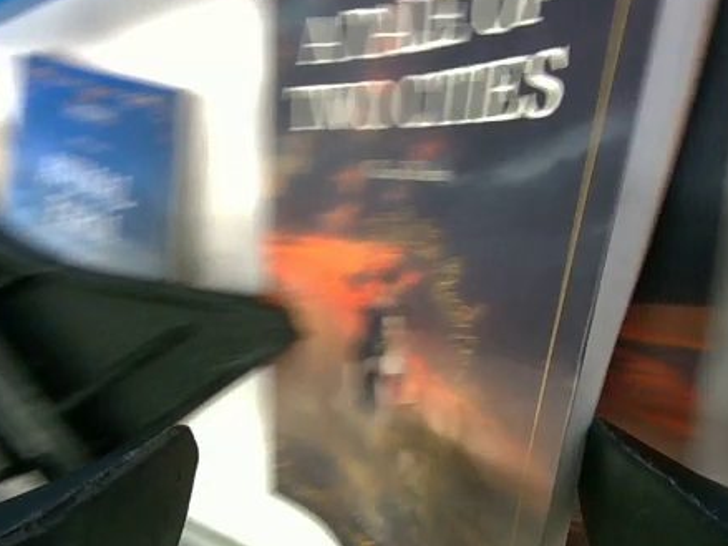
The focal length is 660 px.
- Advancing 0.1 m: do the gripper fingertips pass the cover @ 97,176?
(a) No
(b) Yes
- a
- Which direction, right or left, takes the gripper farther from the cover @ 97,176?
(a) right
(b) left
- a
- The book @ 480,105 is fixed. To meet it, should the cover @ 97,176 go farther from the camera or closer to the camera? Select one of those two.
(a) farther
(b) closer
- b
